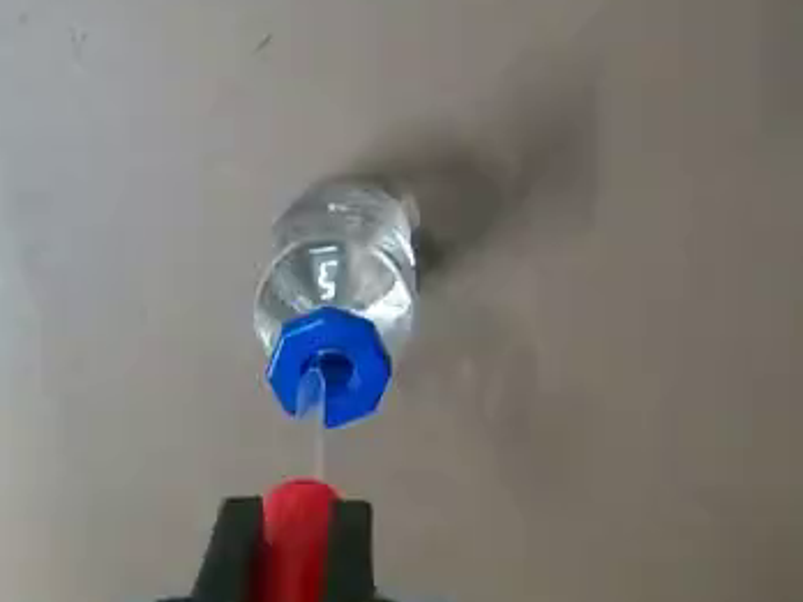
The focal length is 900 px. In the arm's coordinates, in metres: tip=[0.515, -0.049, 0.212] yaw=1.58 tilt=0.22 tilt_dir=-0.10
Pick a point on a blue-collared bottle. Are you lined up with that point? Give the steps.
Blue-collared bottle: pixel (335, 277)
Where the gripper would land: (335, 241)
Error right in the picture ≈ 0.001 m
Error up in the picture ≈ -0.007 m
Picture right, in the arm's axes = (cos(yaw), sin(yaw)) = (cos(1.58), sin(1.58)) = (-0.009, 1.000)
Picture up, in the arm's axes = (-sin(yaw), cos(yaw)) = (-1.000, -0.009)
Move = error right × picture right + error up × picture up = 0.001 × (-0.009, 1.000) + (-0.007) × (-1.000, -0.009) = (0.007, 0.001) m
Goal = tip + move = (0.515, -0.049) + (0.007, 0.001) = (0.522, -0.048) m
Distance to move = √(0.007² + 0.001²) = 0.007 m
Lined up (within 0.02 m)? 0.007 < 0.02, so yes
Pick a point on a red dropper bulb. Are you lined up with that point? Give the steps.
Red dropper bulb: pixel (291, 587)
Where the gripper would land: (335, 241)
Error right in the picture ≈ 0.000 m
Error up in the picture ≈ 0.009 m, ignoring height (the point only appears below the landing spot because of the viewpoint)
Picture right, in the arm's axes = (cos(yaw), sin(yaw)) = (cos(1.58), sin(1.58)) = (-0.009, 1.000)
Picture up, in the arm's axes = (-sin(yaw), cos(yaw)) = (-1.000, -0.009)
Move = error right × picture right + error up × picture up = 0.000 × (-0.009, 1.000) + 0.009 × (-1.000, -0.009) = (-0.009, 0.000) m
Goal = tip + move = (0.515, -0.049) + (-0.009, 0.000) = (0.506, -0.049) m
Distance to move = √((-0.009)² + 0.000²) = 0.009 m
Lined up (within 0.02 m)? 0.009 < 0.02, so yes
